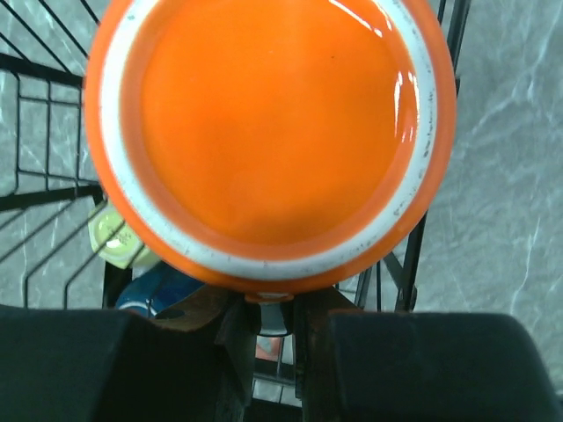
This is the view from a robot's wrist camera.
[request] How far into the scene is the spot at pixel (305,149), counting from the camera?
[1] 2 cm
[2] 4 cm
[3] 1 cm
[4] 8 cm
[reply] 4
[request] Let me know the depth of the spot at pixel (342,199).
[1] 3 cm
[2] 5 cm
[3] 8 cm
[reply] 3
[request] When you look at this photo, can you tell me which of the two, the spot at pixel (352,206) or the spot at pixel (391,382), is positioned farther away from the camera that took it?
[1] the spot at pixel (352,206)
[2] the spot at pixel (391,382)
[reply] 1
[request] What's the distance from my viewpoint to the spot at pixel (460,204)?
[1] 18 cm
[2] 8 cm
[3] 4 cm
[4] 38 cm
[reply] 4
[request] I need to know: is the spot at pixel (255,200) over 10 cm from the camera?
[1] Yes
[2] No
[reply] 2
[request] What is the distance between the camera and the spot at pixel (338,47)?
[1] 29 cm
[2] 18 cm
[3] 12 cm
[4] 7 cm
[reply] 4
